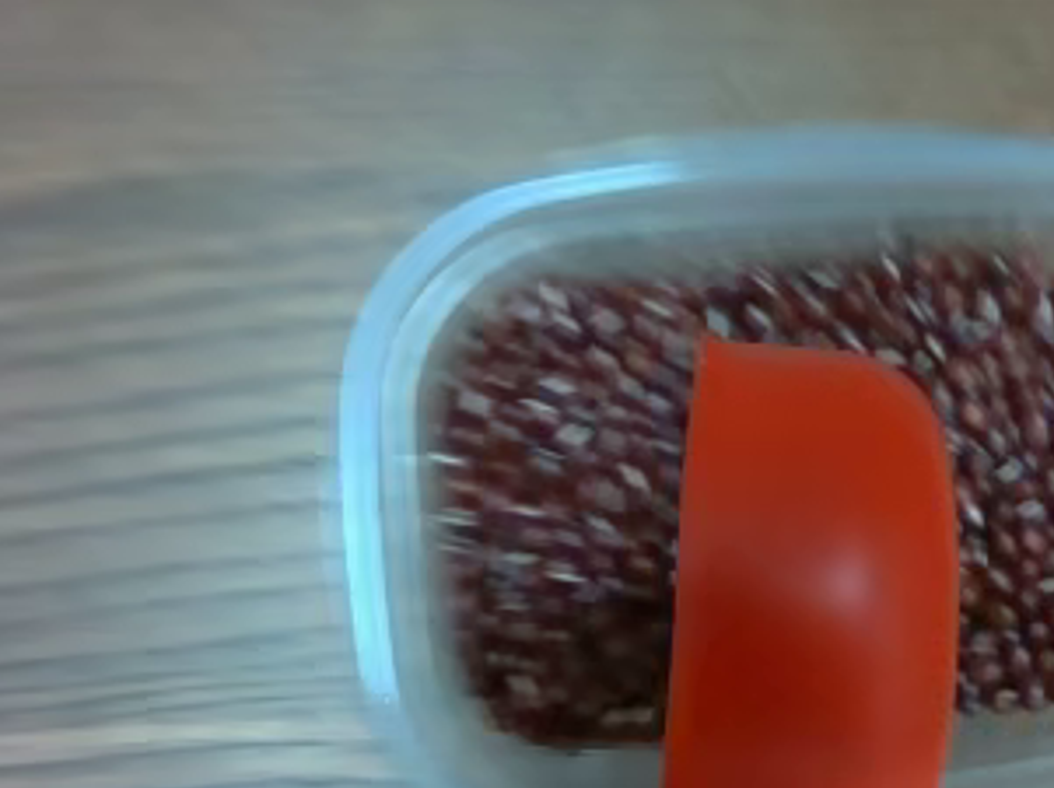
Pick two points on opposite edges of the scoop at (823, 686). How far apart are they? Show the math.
Physical span ~ 3.0 cm
Edge pixels: (675, 676), (951, 696)
Span in the image = sqrt((951 - 675)**2 + (696 - 676)**2) = 277 px
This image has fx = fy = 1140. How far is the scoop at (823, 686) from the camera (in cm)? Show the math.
Depth = focal length * physical span / span in the image = 1140 * 3.0 / 277 = 12.3 cm
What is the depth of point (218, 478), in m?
0.248
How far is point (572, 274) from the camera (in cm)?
19.8
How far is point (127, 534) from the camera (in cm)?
24.5
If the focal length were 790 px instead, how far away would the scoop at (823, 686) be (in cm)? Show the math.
Depth = focal length * physical span / span in the image = 790 * 3.0 / 277 = 8.6 cm
